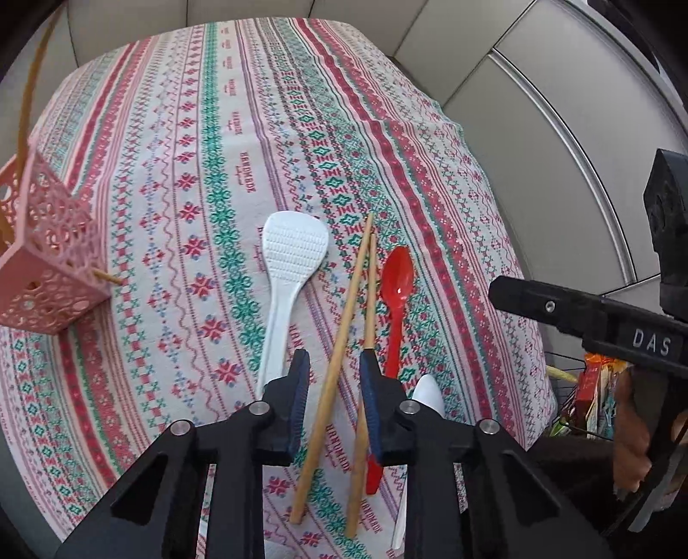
quick q: the surface at (472, 419) farther from cam than the surface at (198, 281)?
yes
Given the surface at (371, 318) and the surface at (434, 161), return the one closer to the camera.
surface at (371, 318)
Depth reading at the surface at (288, 104) (centimeters)? Roughly is fine. Just the number.
22
Say the depth of the surface at (525, 338). In centimeters, please. Roughly is fine. Just the number.
24
